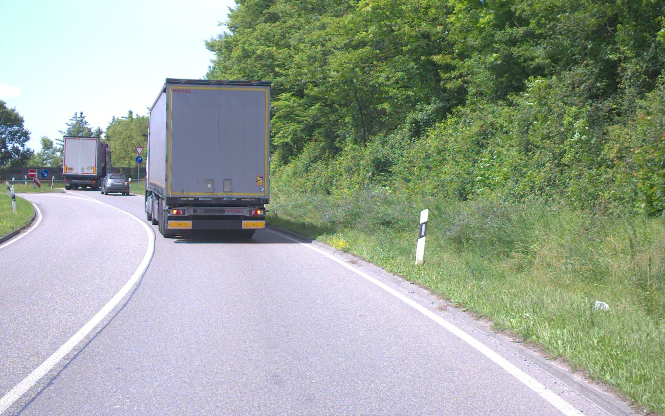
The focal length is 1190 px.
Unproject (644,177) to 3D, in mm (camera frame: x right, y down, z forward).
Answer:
(5080, -418, 19212)

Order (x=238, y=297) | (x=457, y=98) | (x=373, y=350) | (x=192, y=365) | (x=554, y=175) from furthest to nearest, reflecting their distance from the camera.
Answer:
(x=457, y=98)
(x=554, y=175)
(x=238, y=297)
(x=373, y=350)
(x=192, y=365)

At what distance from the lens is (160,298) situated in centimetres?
1543

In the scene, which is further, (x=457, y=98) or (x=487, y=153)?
(x=457, y=98)

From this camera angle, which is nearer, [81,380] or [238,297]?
[81,380]

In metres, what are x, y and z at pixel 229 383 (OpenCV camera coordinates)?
(-0.76, 1.35, 8.98)

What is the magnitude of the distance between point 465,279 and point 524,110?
533 inches

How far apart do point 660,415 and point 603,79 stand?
16.2 metres

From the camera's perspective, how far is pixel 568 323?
1121cm

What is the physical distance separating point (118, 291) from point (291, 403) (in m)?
8.69

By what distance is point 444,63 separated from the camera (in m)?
39.3

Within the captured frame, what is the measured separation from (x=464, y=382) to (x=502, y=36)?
2079 cm

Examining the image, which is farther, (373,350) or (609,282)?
(609,282)

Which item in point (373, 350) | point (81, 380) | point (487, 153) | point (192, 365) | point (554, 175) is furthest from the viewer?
point (487, 153)

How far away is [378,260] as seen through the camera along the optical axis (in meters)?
21.6

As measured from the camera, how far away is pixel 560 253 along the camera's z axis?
64.0ft

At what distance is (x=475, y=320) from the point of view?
12828mm

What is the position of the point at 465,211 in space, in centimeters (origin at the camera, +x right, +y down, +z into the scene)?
(287, 16, 2525)

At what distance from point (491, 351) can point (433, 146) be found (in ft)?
74.1

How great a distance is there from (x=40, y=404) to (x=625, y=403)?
12.9ft

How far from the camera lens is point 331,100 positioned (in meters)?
51.5

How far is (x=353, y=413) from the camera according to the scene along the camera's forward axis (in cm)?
792

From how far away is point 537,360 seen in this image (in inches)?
398
